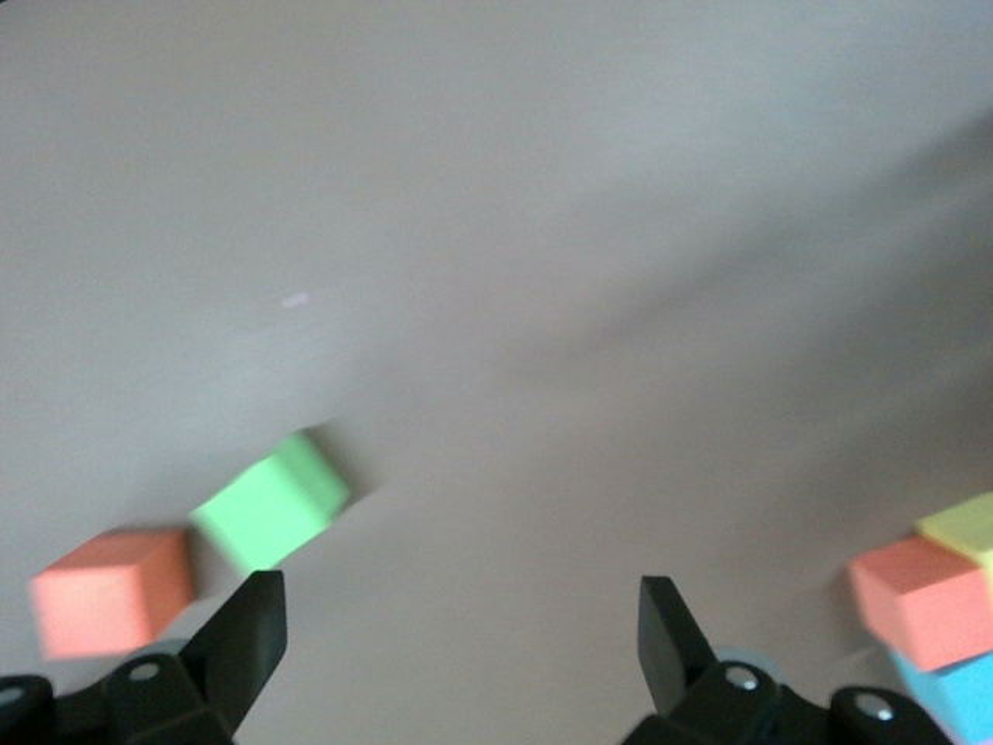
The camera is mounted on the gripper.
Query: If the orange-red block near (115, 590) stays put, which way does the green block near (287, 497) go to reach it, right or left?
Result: left
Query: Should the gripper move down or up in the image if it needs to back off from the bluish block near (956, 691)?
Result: up
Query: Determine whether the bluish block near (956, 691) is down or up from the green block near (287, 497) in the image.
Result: down
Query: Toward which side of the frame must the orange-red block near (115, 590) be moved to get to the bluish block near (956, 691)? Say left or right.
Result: right
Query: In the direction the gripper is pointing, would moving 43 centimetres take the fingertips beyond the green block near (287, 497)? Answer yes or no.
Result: yes
